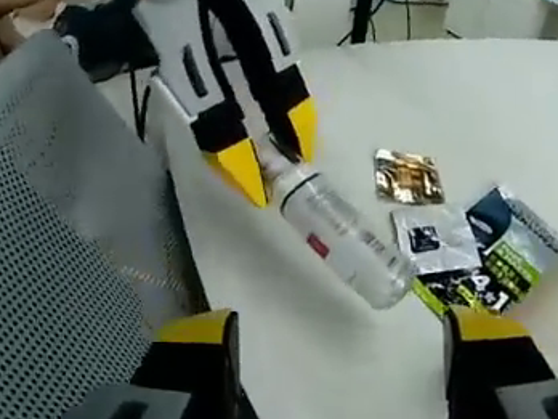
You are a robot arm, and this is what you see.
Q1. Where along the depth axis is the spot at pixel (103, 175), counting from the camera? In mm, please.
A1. Looks like 213 mm.

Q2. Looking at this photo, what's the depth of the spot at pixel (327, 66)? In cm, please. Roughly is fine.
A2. 43 cm, roughly.

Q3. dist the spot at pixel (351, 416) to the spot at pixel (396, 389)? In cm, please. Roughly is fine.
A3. 3 cm or so.

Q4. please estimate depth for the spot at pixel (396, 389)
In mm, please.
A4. I'd estimate 177 mm.

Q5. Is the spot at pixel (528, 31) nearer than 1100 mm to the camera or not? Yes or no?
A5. No.

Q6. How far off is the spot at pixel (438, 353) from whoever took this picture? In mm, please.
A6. About 189 mm.

